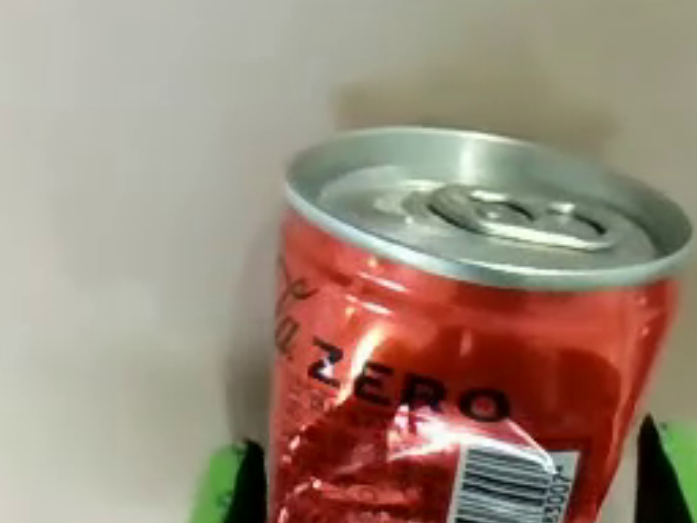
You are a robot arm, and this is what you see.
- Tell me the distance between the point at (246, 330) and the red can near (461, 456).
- About 1.9 inches.
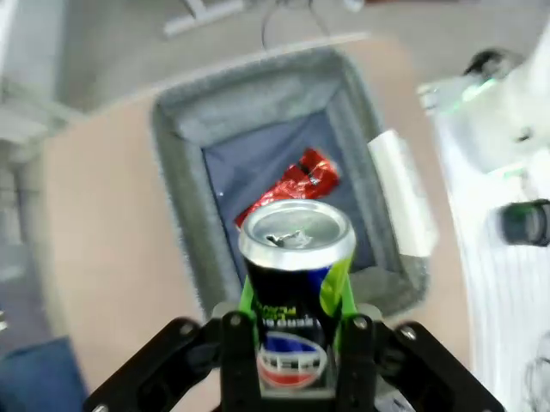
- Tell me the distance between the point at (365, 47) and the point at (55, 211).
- About 18.8 inches.
